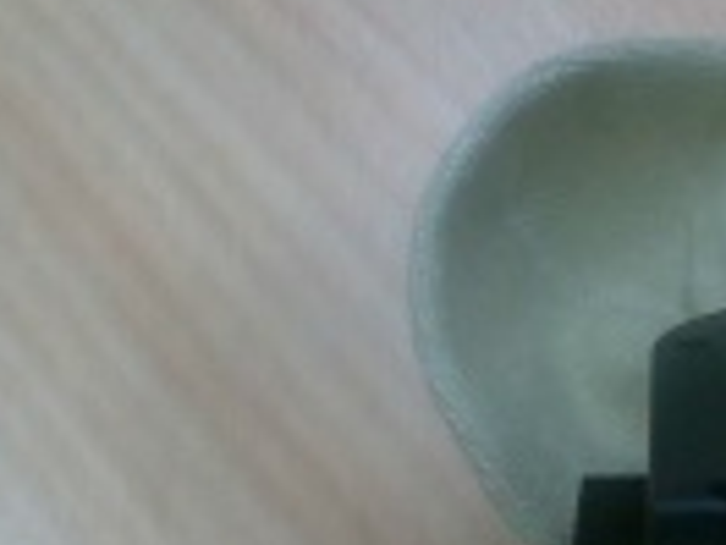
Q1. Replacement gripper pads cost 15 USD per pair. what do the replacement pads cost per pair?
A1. The replacement gripper pads cost 15 USD per pair.

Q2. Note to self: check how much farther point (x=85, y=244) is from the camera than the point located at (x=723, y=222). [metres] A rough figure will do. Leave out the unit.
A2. 0.05

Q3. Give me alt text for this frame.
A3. Blurry close-up of a pale green rounded object on a light wood-grain surface, with dark gripper parts at the lower right.

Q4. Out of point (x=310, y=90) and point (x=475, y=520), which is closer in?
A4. point (x=475, y=520)

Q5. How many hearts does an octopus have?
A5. An octopus has three hearts.

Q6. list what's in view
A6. pale green rounded object, wood-grain surface, dark gripper parts

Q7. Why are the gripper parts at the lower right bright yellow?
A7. They aren't, they're dark, nearly black.

